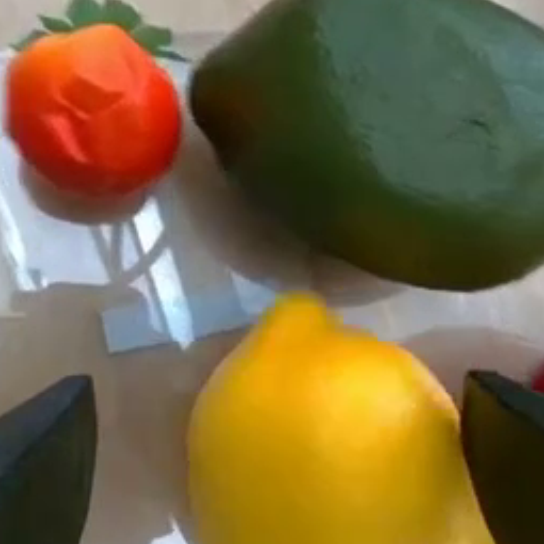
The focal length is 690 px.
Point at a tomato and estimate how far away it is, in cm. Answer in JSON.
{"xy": [92, 105], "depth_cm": 11.6}
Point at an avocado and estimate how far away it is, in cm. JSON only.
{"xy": [410, 124], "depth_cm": 11.1}
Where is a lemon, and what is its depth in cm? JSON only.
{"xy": [325, 491], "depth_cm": 10.1}
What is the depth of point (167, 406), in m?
0.148
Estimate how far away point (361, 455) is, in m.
0.101
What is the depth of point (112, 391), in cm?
14.6
